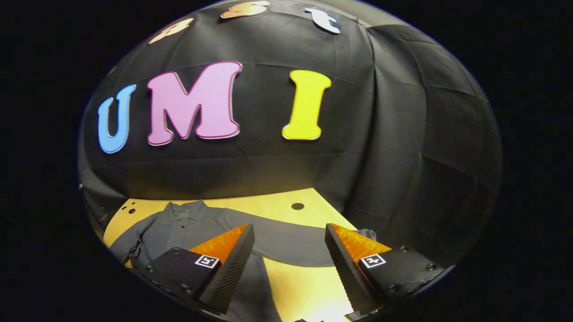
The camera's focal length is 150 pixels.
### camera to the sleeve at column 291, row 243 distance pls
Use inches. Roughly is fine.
Close to 14in.

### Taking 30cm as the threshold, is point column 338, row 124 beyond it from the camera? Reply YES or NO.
YES.

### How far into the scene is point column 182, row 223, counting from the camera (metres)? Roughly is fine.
Its depth is about 0.36m.

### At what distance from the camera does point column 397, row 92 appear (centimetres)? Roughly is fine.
Depth: 48cm.

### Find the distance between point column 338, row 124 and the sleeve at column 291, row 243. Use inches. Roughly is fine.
It's about 23in.

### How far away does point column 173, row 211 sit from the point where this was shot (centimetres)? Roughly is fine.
I'd estimate 41cm.

